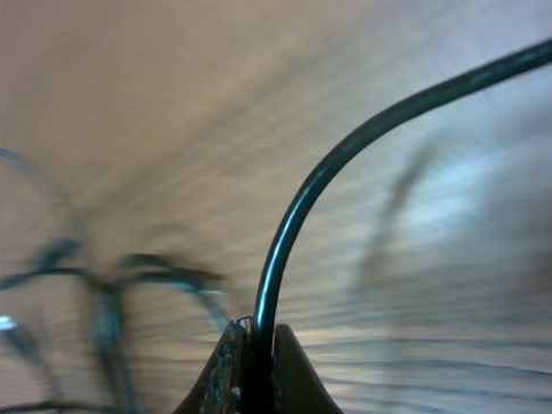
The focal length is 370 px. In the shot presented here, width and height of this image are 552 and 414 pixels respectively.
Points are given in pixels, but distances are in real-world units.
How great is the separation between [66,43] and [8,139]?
0.113 m

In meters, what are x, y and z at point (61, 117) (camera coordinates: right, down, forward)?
(-0.156, -0.065, 0.267)

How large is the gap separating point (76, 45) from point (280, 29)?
0.167 meters

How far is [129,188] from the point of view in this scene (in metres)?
0.229

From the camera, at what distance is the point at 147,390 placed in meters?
0.228

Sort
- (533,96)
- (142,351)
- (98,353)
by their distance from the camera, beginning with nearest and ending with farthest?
(533,96)
(142,351)
(98,353)

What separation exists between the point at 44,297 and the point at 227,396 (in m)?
0.292

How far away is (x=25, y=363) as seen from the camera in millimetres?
312

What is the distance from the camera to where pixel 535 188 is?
0.397ft

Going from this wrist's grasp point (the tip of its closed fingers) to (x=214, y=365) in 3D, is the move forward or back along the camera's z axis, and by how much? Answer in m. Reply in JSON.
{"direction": "back", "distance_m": 0.023}

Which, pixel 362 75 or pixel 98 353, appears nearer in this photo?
pixel 362 75

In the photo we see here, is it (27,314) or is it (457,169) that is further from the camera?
(27,314)

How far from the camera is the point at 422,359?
0.142 metres

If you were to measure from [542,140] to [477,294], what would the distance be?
0.181ft

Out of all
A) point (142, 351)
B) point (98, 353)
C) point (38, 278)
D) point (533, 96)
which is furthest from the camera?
point (38, 278)

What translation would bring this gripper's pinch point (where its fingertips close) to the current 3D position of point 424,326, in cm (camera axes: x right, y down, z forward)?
(5.8, 1.0, 4.6)

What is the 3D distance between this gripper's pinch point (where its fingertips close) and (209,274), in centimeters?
10.7

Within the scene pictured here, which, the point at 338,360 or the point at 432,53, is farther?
the point at 338,360

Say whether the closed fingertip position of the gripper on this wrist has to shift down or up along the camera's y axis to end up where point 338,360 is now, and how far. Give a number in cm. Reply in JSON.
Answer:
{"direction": "down", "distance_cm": 3.1}

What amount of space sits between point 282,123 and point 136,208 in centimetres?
11.2

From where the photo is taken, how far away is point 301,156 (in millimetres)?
165

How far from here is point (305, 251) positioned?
0.166 m

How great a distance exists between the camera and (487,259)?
12.9 cm

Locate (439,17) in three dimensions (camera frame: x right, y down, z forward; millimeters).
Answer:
(59, -68, 133)

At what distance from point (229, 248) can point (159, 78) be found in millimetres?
106

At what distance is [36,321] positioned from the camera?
0.299 m

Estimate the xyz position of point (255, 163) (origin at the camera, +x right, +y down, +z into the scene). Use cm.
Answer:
(-1.0, -2.1, 17.8)
